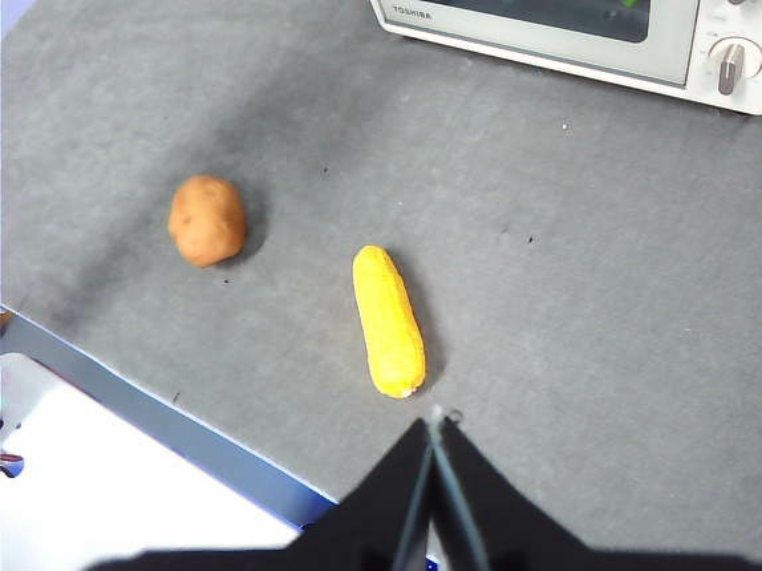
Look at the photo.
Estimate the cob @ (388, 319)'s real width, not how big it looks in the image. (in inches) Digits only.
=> 1.7
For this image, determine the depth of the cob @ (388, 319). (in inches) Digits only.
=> 18.1
